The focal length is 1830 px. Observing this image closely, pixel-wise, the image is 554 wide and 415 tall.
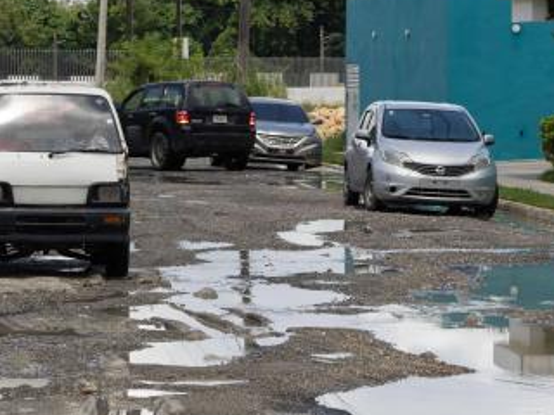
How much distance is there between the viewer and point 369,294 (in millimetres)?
15514

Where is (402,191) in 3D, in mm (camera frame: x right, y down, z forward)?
(1724, -226, 25377)

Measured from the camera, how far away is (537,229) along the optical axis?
964 inches

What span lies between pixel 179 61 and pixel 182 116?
86.7 ft

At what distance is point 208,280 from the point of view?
1657 cm

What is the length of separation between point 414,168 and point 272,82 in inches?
1512

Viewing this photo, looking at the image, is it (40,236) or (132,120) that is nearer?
(40,236)

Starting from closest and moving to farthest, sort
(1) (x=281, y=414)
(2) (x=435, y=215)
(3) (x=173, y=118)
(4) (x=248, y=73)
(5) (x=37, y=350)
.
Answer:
(1) (x=281, y=414) → (5) (x=37, y=350) → (2) (x=435, y=215) → (3) (x=173, y=118) → (4) (x=248, y=73)

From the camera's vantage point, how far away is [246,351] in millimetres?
12258

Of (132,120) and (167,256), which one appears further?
(132,120)

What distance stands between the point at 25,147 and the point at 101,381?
5880 mm

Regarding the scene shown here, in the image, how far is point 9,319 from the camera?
13.8 meters

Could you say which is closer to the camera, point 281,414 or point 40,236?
point 281,414

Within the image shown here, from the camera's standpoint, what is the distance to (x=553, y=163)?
36255mm

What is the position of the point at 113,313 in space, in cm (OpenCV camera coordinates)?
(-127, 83, 1414)

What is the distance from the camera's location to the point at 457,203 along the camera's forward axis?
2572 centimetres

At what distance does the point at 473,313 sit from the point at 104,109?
4383 mm

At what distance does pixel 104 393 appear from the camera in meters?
10.5

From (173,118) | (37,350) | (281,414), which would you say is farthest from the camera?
(173,118)

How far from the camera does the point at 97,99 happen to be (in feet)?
55.9

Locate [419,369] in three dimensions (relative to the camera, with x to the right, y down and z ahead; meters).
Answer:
(0.90, 1.02, 11.61)

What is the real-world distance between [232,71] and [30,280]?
44000 millimetres

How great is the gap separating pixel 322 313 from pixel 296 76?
63285 mm
